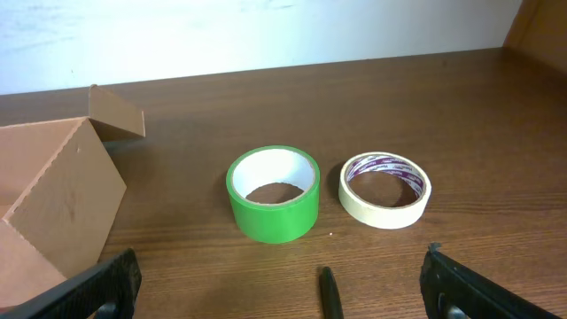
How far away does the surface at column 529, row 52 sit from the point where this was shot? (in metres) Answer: Approximately 0.57m
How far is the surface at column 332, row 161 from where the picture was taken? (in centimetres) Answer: Approximately 36cm
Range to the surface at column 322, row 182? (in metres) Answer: Approximately 0.34m
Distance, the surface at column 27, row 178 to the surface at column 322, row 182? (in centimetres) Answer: Approximately 33cm
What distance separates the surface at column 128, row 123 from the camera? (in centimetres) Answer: Approximately 36cm
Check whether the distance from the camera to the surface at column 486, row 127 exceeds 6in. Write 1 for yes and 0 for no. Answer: 1
